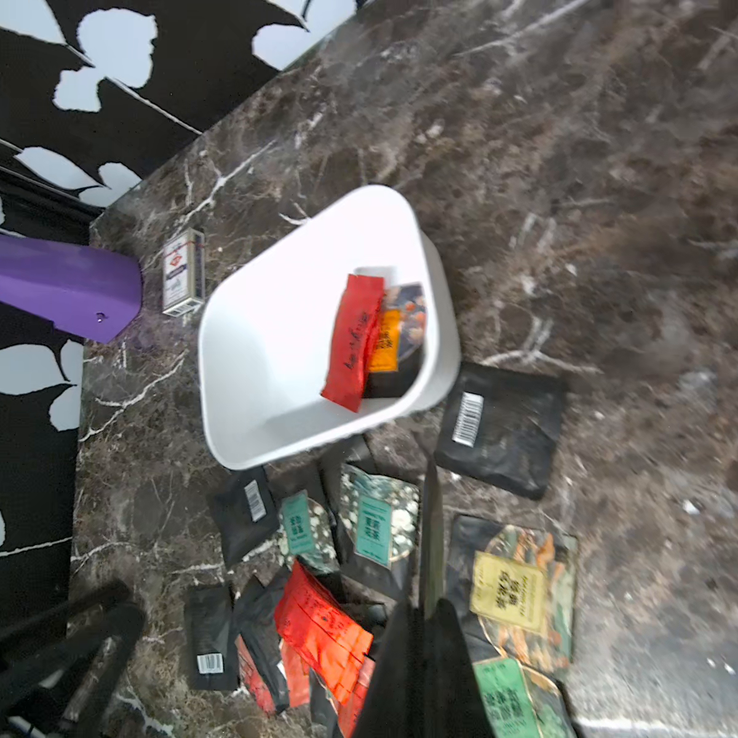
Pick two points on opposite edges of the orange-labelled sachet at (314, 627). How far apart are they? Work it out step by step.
Physical span: about 9.1 cm
Edges: (283, 595), (359, 673)
Span in pixels = sqrt((359 - 283)^2 + (673 - 595)^2) = 109 px
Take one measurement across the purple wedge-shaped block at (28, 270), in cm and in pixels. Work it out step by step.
Physical span: about 8.2 cm
Edges: (19, 308), (37, 239)
Span in pixels = sqrt((37 - 19)^2 + (308 - 239)^2) = 71 px
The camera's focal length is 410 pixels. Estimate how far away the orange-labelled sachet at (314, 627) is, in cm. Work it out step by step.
Distance = focal length * physical span / span in pixels = 410 * 9.1 / 109 = 34.2 cm
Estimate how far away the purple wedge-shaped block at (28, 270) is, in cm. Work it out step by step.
Distance = focal length * physical span / span in pixels = 410 * 8.2 / 71 = 47.4 cm
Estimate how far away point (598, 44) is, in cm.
29.5
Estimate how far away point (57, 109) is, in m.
0.528
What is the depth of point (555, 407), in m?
0.279
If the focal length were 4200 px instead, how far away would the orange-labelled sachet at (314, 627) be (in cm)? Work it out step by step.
Distance = focal length * physical span / span in pixels = 4200 * 9.1 / 109 = 350.6 cm
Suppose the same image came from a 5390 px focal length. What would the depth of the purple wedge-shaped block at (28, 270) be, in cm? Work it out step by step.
Distance = focal length * physical span / span in pixels = 5390 * 8.2 / 71 = 622.5 cm
